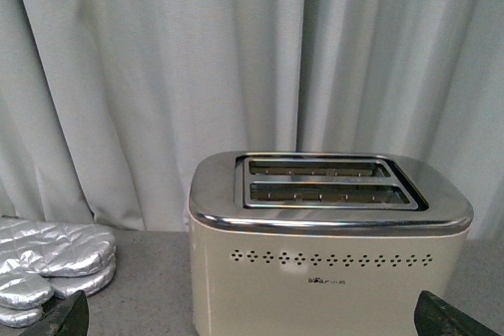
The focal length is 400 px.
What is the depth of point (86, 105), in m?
0.52
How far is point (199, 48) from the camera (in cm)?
47.7
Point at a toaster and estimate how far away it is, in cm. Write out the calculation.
Location: (330, 286)
Endpoints: (191, 254), (456, 261)
Size in the image = √((456 - 191)² + (261 - 254)²) = 265 px
True size ≈ 22.7 cm
Distance = focal length · true size / size in the image = 400 · 22.7 / 265 = 34.3 cm
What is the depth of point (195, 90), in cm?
50.1
